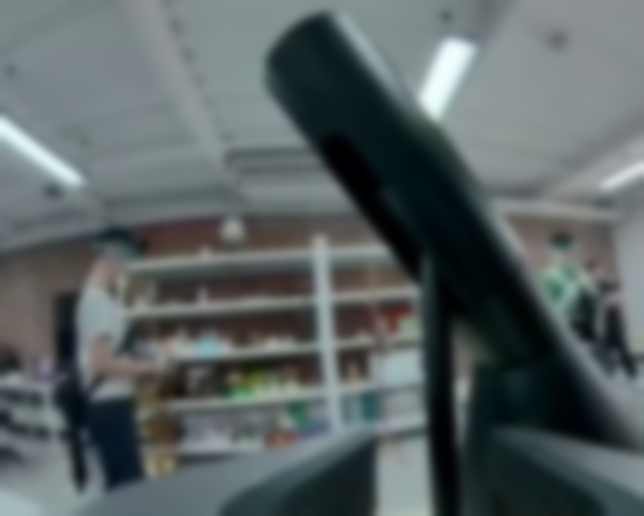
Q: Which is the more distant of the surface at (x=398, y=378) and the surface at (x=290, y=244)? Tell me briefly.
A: Farther: the surface at (x=290, y=244)
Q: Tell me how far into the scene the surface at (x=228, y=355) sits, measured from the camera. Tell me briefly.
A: Close to 8.3 ft.
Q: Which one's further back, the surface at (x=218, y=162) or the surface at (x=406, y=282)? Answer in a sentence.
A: My answer is the surface at (x=406, y=282).
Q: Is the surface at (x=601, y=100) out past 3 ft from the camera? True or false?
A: True.
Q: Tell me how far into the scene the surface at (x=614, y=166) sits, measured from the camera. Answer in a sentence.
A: I'd say 7.3 ft.
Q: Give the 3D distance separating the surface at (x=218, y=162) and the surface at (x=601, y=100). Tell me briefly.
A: Around 11.3 ft, point to point.
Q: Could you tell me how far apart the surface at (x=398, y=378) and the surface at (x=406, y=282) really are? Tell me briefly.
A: Approximately 3.8 ft.
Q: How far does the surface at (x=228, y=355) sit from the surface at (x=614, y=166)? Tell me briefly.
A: Around 16.0 ft, point to point.
